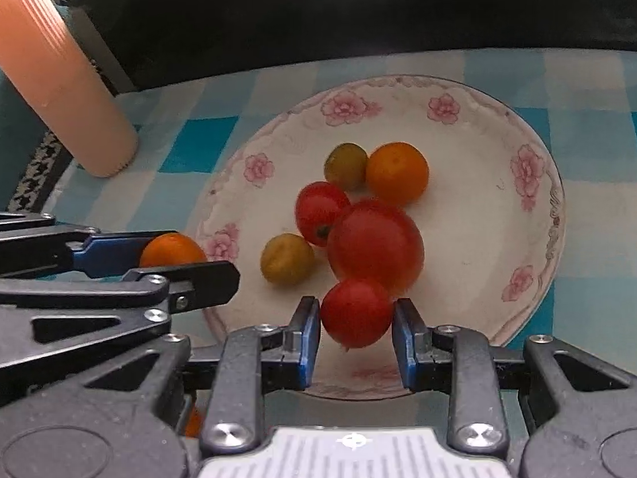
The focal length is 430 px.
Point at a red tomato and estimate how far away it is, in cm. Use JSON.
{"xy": [320, 200], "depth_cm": 20.7}
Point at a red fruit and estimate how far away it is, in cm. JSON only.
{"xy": [374, 241], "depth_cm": 16.3}
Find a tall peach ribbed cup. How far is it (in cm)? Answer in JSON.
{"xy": [21, 26], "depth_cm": 20.2}
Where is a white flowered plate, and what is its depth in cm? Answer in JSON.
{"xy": [489, 216], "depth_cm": 20.2}
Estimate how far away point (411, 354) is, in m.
0.10
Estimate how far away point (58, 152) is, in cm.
33.6
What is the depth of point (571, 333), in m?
0.17
